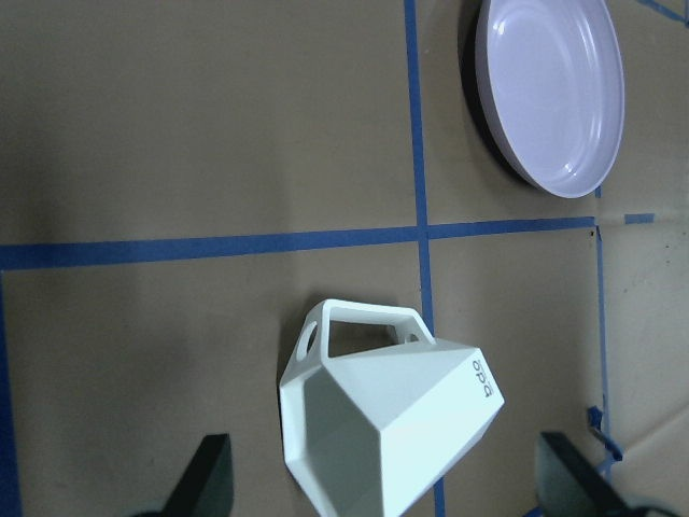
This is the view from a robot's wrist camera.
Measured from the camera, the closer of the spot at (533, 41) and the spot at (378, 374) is the spot at (378, 374).
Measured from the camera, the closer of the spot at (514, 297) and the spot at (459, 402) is the spot at (459, 402).
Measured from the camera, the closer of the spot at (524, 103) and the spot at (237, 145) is the spot at (237, 145).
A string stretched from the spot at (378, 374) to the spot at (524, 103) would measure 10.6 in.
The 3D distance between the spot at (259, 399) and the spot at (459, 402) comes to 4.1 in.
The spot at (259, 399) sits 10.2 in from the camera.
